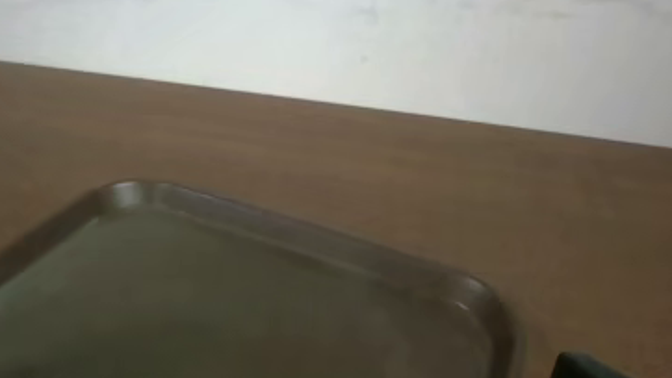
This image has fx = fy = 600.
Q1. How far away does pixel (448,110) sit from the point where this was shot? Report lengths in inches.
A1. I'd estimate 24.6 inches.

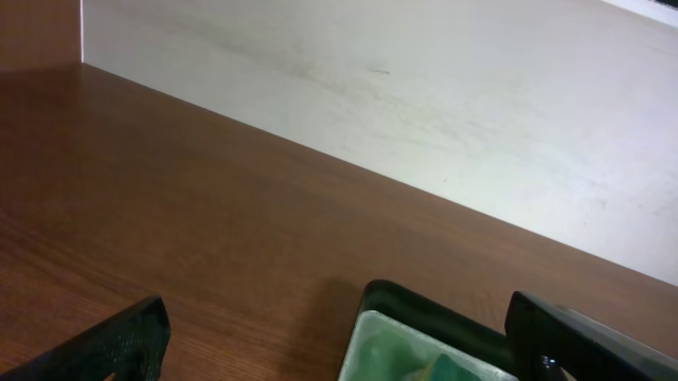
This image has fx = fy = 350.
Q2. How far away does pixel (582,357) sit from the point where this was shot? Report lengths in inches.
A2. I'd estimate 2.6 inches.

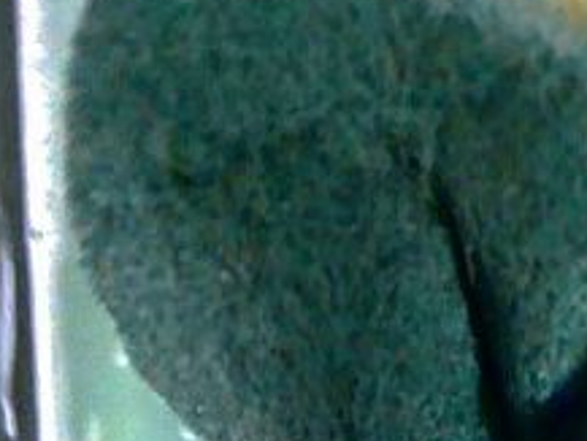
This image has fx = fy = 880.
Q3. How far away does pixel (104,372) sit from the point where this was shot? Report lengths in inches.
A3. I'd estimate 11.1 inches.

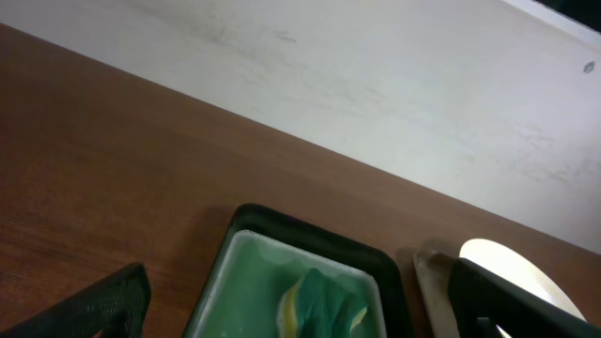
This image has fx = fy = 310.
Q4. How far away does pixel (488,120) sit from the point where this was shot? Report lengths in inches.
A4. I'd estimate 24.1 inches.

